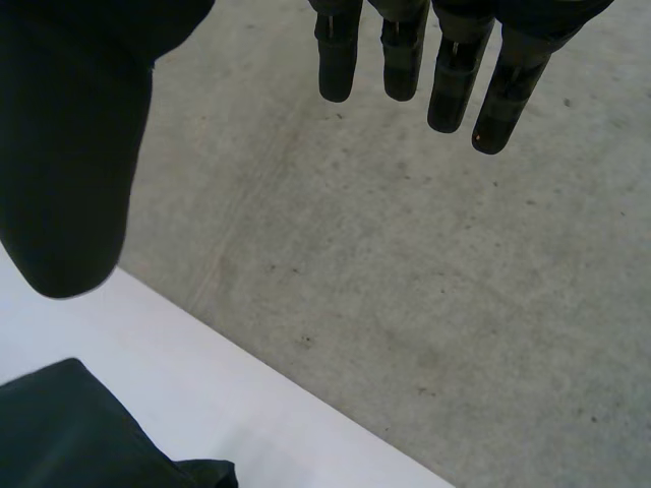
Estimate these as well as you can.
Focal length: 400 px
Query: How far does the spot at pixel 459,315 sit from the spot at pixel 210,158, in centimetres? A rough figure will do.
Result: 49 centimetres or so.
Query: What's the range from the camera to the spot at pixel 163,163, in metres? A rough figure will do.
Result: Close to 0.71 metres.
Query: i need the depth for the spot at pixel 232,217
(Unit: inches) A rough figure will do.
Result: Somewhere near 27 inches.
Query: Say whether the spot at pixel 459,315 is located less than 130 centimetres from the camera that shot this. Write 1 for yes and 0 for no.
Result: 1
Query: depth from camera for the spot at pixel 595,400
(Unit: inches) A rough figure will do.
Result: Estimated at 23 inches.
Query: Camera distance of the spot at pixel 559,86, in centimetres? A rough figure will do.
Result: About 58 centimetres from the camera.
